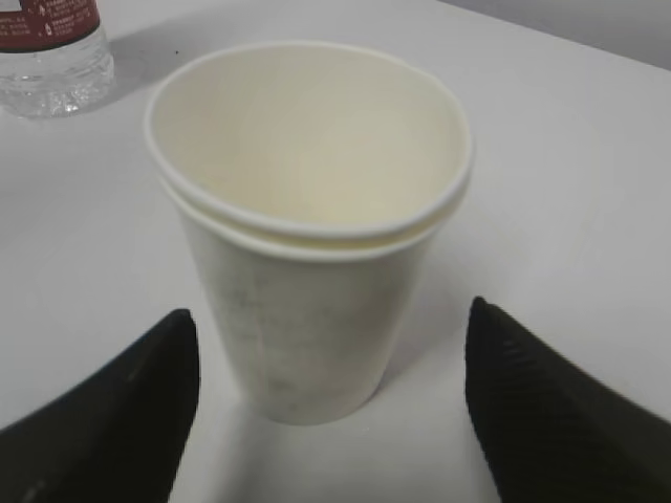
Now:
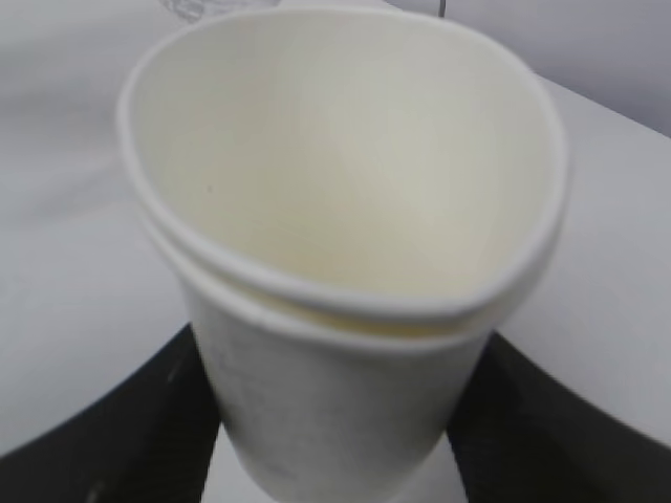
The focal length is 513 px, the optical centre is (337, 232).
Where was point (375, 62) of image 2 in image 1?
out of view
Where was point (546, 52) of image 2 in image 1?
out of view
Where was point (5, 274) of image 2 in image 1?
out of view
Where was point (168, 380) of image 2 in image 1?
on the gripper
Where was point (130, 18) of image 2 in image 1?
out of view
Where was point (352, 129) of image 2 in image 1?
out of view
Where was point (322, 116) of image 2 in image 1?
out of view
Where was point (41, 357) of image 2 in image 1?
out of view
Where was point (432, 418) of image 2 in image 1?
on the gripper
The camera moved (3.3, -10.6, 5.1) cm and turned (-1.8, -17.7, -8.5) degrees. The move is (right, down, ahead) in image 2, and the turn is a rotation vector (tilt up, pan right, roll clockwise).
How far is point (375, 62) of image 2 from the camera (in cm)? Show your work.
In image 1: out of view, so can't triangulate
Estimated depth: about 10.7 cm
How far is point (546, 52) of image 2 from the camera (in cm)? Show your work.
In image 1: out of view, so can't triangulate
Estimated depth: about 42.6 cm
